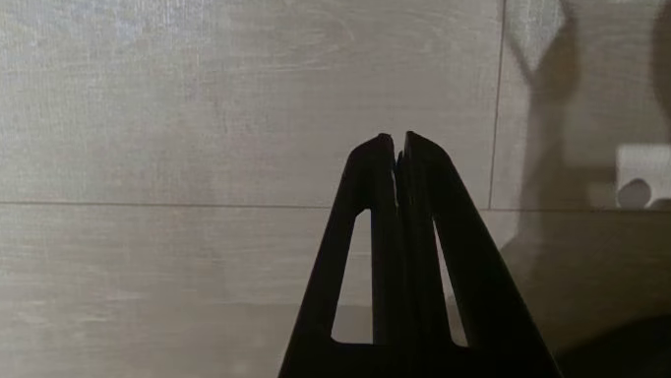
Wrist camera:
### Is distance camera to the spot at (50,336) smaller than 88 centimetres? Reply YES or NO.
YES.

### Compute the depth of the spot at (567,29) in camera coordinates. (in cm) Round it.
Approx. 48 centimetres.

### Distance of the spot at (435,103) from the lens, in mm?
Approx. 501 millimetres.

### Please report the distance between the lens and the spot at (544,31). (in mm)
Approx. 482 millimetres.

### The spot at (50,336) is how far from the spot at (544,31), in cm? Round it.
Approx. 49 centimetres.

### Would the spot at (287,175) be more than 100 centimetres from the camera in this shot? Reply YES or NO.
NO.

